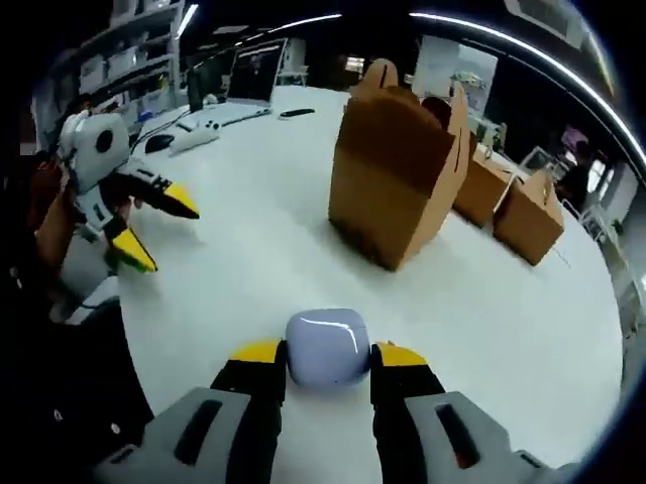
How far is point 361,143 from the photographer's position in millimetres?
152

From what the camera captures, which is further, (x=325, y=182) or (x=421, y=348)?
(x=325, y=182)

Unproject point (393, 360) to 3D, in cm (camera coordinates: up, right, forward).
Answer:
(-5.5, 3.1, 8.7)

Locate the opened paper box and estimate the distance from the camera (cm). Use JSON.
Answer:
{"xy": [399, 176], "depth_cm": 14.1}

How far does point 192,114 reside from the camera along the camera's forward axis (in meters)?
0.617

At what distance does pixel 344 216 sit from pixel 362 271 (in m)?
0.057

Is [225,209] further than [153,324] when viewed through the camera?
Yes

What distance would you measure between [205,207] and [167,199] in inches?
2.57

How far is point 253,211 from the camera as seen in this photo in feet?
0.773

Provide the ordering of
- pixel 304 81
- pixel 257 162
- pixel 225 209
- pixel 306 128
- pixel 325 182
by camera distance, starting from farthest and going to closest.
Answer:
1. pixel 304 81
2. pixel 306 128
3. pixel 257 162
4. pixel 325 182
5. pixel 225 209

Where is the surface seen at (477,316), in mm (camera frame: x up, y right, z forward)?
(-70, 145, 160)

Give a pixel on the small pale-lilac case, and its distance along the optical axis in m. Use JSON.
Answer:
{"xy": [325, 346], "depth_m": 0.101}

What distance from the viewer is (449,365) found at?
0.129 m

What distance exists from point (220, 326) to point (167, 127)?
0.846 m

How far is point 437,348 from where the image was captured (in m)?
0.140

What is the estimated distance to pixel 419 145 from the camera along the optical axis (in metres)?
0.120

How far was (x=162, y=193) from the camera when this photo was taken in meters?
0.167

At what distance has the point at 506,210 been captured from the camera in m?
0.220

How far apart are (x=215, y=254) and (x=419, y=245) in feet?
0.653
